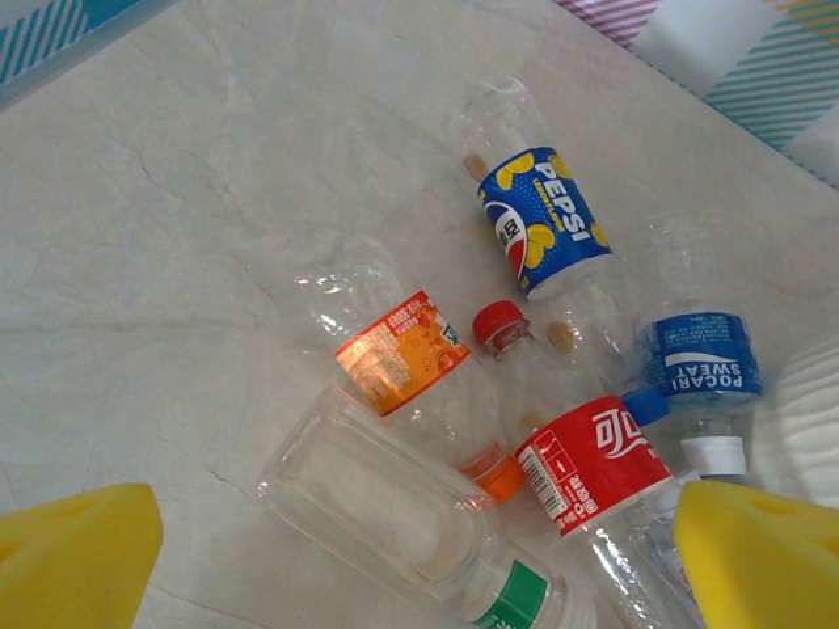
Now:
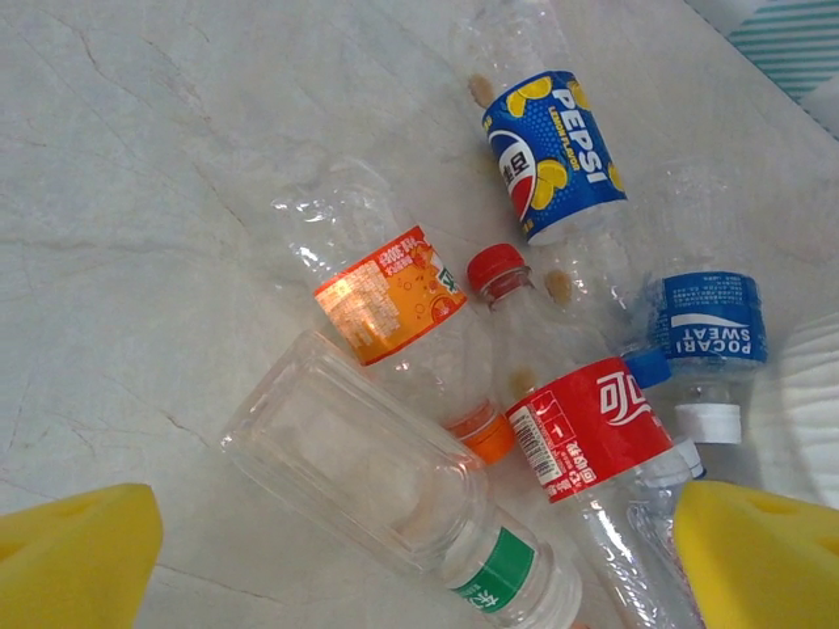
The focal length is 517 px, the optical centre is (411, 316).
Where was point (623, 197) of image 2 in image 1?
[607, 251]
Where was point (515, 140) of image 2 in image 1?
[506, 209]
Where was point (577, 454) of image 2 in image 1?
[579, 486]
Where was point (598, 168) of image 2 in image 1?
[581, 228]
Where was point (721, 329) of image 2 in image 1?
[711, 365]
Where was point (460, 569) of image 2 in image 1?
[477, 601]
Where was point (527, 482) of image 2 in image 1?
[543, 521]
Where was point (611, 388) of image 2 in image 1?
[606, 424]
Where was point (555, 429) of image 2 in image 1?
[557, 465]
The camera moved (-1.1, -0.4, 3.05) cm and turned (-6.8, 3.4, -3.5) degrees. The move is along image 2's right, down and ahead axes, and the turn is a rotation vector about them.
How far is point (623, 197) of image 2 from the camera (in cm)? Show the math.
Match in image 1: (607, 251)
Lens distortion: small
Corrected for the turn = (607, 251) rotated by (6.8, -3.4, 3.5) degrees = (582, 201)
Shift in x = 582 - 623 = -41 px
Pixels from centre = 582 - 411 = 171 px
Depth = (focal length × move right - pixels from centre × move ahead) / shift = (517 × (-1.1) - 171 × 3.05) / (-41) = (-568.7 - 521.55) / (-41) = -1090.25 / (-41) = 26.6 cm
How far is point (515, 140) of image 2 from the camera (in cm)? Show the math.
Match in image 1: (506, 209)
Lens distortion: small
Corrected for the turn = (506, 209) rotated by (6.8, -3.4, 3.5) degrees = (485, 150)
Shift in x = 485 - 515 = -30 px
Pixels from centre = 485 - 411 = 74 px
Depth = (focal length × move right - pixels from centre × move ahead) / shift = (517 × (-1.1) - 74 × 3.05) / (-30) = (-568.7 - 225.7) / (-30) = -794.4 / (-30) = 26.5 cm
